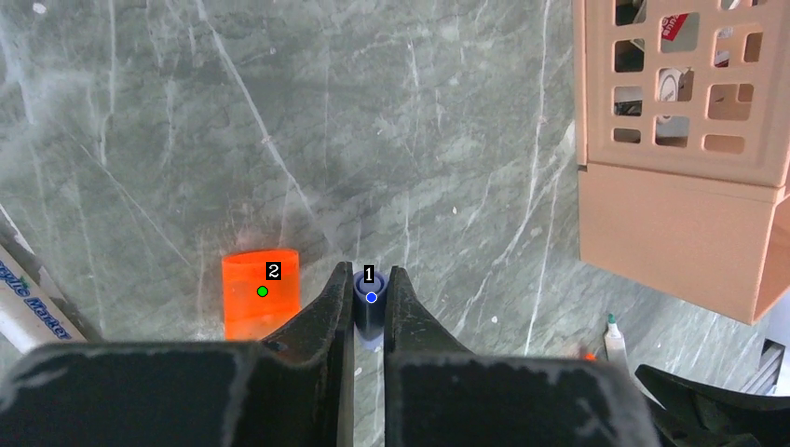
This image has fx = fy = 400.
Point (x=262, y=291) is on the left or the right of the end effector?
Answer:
left
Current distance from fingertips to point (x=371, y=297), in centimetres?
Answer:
3.0
